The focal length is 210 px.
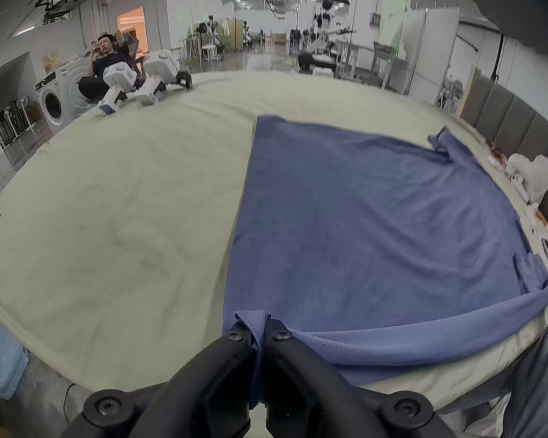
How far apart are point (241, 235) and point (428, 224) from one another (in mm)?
251

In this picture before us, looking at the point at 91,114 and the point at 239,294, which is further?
the point at 91,114

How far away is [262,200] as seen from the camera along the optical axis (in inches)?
9.60

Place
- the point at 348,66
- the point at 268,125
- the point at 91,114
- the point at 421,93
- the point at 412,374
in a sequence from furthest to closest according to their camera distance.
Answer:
the point at 348,66 > the point at 421,93 > the point at 91,114 > the point at 268,125 > the point at 412,374

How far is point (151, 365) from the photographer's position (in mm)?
120

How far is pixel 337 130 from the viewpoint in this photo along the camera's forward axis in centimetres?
39.6

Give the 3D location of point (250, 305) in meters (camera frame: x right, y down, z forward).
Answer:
(-0.019, 0.071, 0.162)

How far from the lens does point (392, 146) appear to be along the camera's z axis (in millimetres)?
381

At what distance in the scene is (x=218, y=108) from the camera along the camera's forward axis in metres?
0.452

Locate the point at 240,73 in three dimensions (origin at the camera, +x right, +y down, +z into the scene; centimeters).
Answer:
(-13.6, -64.2, 77.2)

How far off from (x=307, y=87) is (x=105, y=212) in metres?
0.704

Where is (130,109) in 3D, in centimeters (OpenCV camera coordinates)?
(-45.2, -36.5, 50.8)

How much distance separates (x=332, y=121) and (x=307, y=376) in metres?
0.479

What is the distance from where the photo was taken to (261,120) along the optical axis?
390 mm

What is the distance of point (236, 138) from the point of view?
342 mm

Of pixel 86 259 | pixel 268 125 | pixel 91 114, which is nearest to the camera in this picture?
pixel 86 259

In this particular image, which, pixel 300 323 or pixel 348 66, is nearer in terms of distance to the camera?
pixel 300 323

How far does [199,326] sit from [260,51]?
7.014m

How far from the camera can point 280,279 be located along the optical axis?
0.179 m

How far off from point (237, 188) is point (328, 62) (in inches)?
157.57

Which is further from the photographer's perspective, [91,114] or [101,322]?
[91,114]

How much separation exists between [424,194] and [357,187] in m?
0.132

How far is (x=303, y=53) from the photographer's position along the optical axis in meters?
3.056
